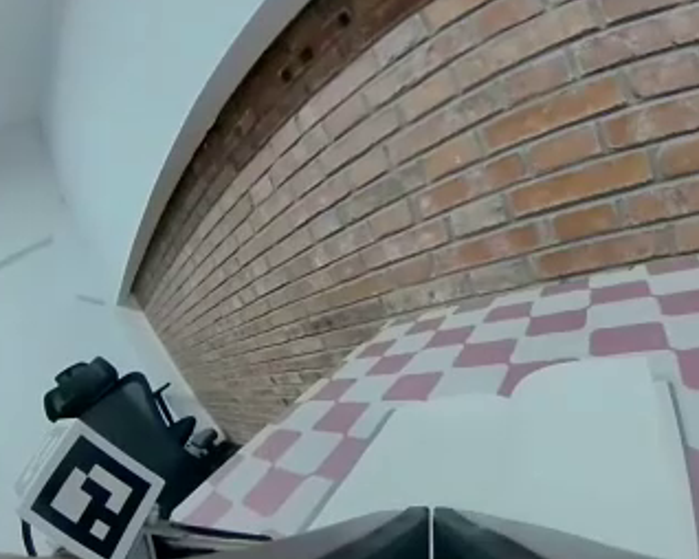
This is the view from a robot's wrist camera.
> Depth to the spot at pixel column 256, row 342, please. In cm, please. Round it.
Close to 134 centimetres.
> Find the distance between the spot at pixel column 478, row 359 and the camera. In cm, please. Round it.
40 centimetres from the camera.
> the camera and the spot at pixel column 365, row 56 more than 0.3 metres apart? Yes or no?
Yes
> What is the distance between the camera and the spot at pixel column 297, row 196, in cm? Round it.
86 centimetres.
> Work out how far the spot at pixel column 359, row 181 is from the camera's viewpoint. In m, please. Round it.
I'd say 0.72 metres.
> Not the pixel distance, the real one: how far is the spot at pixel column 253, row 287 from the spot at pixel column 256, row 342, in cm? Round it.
28 centimetres
